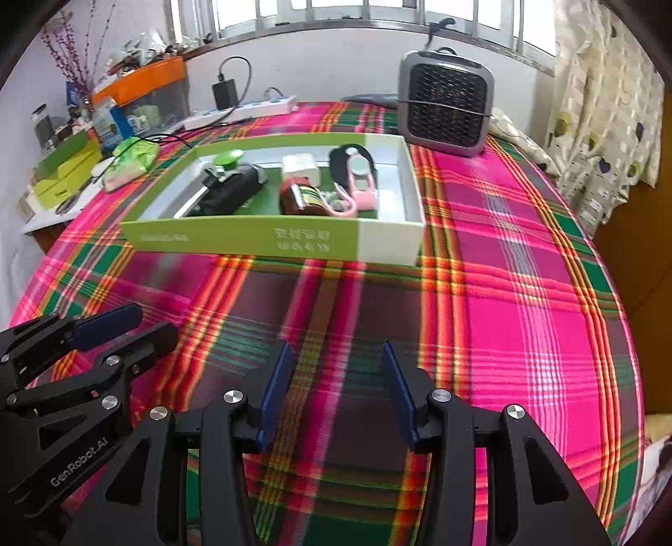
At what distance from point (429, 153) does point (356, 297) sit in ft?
0.744

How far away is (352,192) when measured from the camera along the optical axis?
0.182 m

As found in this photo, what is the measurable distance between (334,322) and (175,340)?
91 mm

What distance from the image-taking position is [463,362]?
12.0cm

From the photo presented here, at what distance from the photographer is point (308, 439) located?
102mm

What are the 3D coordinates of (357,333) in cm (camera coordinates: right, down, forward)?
(1.2, 2.7, 13.5)

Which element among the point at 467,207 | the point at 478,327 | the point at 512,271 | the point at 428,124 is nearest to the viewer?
the point at 478,327

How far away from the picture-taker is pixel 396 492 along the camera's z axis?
8.3 centimetres

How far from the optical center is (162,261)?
0.176 metres

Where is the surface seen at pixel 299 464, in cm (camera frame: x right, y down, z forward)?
(-1.6, 8.2, 9.4)

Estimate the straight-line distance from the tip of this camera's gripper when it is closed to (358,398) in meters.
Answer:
0.027

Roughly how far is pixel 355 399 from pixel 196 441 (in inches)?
2.93

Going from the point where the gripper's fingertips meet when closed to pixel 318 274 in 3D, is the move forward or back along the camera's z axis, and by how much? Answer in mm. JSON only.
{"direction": "forward", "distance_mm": 31}

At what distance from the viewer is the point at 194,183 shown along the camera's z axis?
25.1 centimetres

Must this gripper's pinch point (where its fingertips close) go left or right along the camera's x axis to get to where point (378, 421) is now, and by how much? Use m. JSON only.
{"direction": "right", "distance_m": 0.019}

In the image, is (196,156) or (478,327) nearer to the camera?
(478,327)

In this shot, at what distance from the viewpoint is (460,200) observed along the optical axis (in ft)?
0.685

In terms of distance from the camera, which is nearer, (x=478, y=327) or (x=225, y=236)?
(x=478, y=327)

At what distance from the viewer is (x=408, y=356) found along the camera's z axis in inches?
4.93

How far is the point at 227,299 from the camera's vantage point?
5.99 inches

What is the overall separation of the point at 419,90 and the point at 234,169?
22.3 centimetres

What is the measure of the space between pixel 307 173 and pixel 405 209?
0.089m

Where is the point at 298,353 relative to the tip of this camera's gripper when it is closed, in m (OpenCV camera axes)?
(-0.020, 0.000, 0.000)

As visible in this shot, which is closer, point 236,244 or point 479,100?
point 236,244

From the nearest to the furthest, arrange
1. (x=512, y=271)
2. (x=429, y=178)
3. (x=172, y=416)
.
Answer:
(x=172, y=416) < (x=512, y=271) < (x=429, y=178)

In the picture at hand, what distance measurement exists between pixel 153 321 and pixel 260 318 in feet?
0.261

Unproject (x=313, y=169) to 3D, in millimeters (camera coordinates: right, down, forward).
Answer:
(-18, -96, 207)
